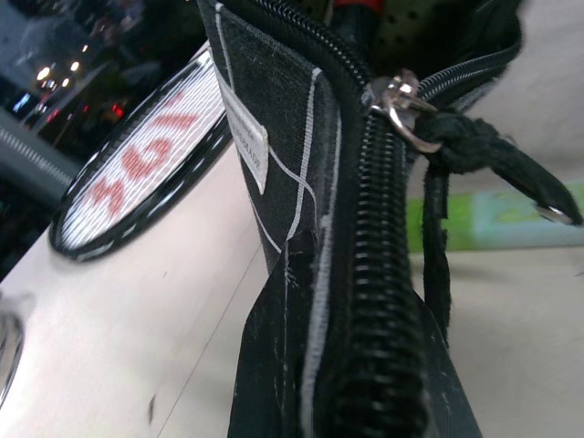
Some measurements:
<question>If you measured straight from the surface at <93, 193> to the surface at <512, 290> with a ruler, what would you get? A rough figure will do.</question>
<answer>Straight line: 42 cm.</answer>
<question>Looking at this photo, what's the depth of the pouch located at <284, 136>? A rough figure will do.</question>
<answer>Looks like 10 cm.</answer>
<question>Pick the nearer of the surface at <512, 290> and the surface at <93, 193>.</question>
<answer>The surface at <512, 290> is the nearer one.</answer>
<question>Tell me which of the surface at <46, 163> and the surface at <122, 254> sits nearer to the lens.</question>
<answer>The surface at <122, 254> is in front.</answer>
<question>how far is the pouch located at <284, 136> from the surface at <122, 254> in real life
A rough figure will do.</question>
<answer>About 28 cm.</answer>
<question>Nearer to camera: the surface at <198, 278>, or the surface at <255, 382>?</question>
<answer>It looks like the surface at <255, 382> is nearer.</answer>
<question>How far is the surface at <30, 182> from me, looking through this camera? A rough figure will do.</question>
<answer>Somewhere near 61 cm.</answer>
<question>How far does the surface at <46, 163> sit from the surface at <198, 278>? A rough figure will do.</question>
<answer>About 50 cm apart.</answer>
